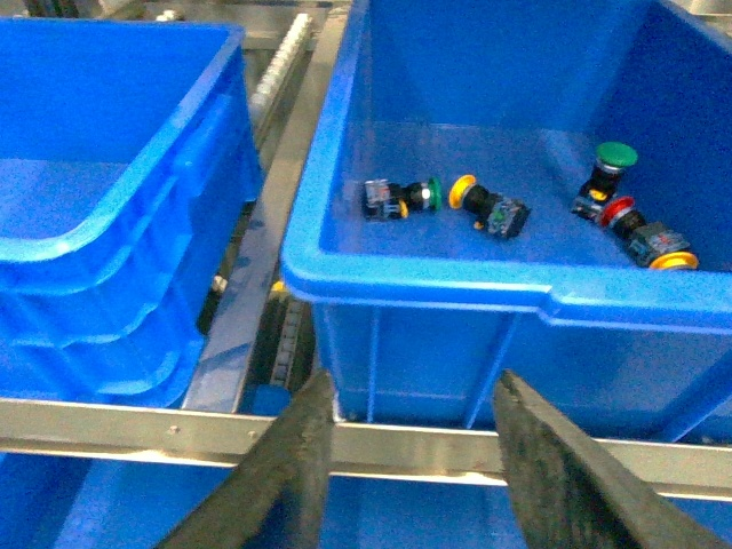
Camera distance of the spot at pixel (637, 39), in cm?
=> 52.5 cm
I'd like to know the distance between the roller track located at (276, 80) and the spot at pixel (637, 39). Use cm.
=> 47.2 cm
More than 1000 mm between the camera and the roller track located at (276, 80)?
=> Nope
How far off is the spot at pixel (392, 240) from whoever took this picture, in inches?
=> 18.2 in
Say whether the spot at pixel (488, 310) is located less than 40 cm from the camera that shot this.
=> Yep
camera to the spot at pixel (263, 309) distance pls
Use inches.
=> 14.8 in
